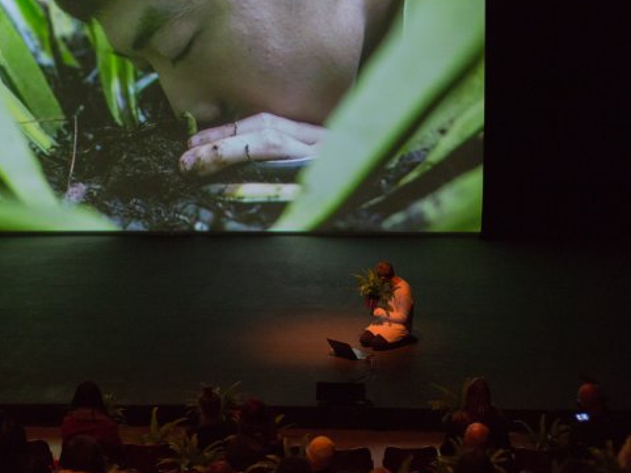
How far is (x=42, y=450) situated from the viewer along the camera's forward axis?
230 inches

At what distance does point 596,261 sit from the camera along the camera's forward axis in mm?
12695

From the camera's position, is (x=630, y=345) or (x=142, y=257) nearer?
(x=630, y=345)

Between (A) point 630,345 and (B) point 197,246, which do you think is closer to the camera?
(A) point 630,345

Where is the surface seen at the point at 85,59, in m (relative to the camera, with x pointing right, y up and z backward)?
(-2.13, 1.65, -13.79)

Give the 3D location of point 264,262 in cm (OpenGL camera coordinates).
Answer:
(-44, -23, -1268)

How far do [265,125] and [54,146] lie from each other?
2.03 meters

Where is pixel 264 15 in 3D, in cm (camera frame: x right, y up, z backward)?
(-47, 203, -1348)

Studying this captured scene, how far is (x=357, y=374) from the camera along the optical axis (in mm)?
9138

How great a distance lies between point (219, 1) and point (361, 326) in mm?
4419

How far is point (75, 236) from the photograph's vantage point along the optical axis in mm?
14130

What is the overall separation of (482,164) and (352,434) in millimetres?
5775

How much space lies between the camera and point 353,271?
12.2m

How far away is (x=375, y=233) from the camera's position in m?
14.0

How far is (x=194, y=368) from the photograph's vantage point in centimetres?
939

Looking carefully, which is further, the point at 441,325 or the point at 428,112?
the point at 428,112

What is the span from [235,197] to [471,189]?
2248 millimetres

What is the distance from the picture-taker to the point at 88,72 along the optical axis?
13811mm

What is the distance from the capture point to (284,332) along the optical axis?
10.2 m

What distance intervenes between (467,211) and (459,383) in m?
5.19

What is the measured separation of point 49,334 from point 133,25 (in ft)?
13.9
